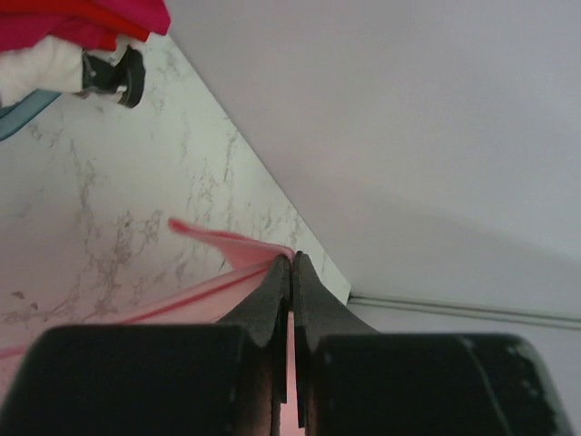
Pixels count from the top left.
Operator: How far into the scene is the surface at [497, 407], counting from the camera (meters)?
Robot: Estimated at 0.029 m.
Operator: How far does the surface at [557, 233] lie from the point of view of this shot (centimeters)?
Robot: 61.4 cm from the camera.
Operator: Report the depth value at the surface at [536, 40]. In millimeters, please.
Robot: Roughly 382 mm.
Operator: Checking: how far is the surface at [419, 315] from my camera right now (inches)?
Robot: 39.0 in.
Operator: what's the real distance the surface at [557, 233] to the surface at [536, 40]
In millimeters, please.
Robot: Close to 375 mm.
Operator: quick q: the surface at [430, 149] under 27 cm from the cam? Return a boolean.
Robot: False
